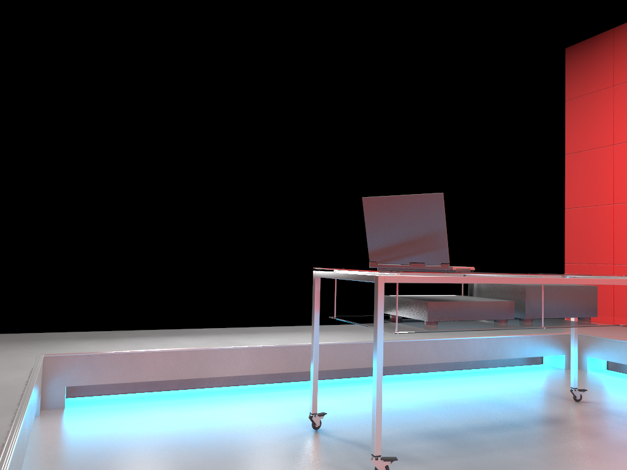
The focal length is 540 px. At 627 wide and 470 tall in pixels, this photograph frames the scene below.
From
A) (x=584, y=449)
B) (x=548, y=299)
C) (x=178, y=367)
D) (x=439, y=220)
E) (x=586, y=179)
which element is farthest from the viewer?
(x=586, y=179)

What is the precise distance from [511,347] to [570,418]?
1056mm

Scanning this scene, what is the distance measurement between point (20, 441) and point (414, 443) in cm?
141

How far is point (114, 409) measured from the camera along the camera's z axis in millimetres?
2547

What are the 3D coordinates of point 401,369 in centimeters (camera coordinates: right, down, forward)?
(57, 87, 352)

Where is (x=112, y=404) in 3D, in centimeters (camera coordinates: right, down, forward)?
(-97, 82, 262)

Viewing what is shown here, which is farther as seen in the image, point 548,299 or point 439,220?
point 548,299

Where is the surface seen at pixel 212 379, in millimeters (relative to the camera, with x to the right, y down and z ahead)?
(-561, 803, 3023)

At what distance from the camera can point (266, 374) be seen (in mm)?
3148

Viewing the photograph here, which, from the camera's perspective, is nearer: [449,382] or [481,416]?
[481,416]

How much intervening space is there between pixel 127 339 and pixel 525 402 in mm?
2180

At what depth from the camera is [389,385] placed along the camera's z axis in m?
3.19

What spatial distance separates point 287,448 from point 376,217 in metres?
0.95

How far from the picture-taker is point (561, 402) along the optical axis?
2887 mm

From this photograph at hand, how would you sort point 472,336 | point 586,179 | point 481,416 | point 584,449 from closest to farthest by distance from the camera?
point 584,449, point 481,416, point 472,336, point 586,179

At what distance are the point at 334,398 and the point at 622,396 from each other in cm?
163

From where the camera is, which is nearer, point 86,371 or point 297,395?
point 86,371

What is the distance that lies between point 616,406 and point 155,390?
7.96 feet

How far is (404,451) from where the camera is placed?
6.81 feet

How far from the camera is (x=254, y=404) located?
8.81ft

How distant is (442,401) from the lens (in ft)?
9.31

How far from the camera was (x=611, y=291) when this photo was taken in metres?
4.50

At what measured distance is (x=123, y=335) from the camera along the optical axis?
3198 mm
